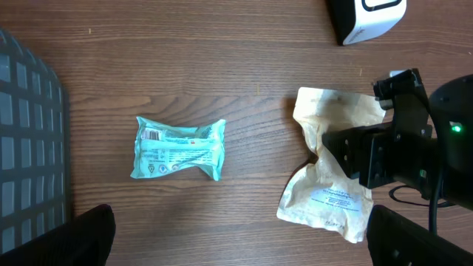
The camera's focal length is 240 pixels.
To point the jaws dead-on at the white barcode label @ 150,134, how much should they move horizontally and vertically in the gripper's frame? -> 11.7 cm to the left; 7.0 cm down
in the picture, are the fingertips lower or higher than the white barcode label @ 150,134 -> lower
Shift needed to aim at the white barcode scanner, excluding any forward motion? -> 18.4 cm to the right; 7.1 cm up
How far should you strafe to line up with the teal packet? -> 8.6 cm to the left
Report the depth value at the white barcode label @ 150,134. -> approximately 32.1 cm
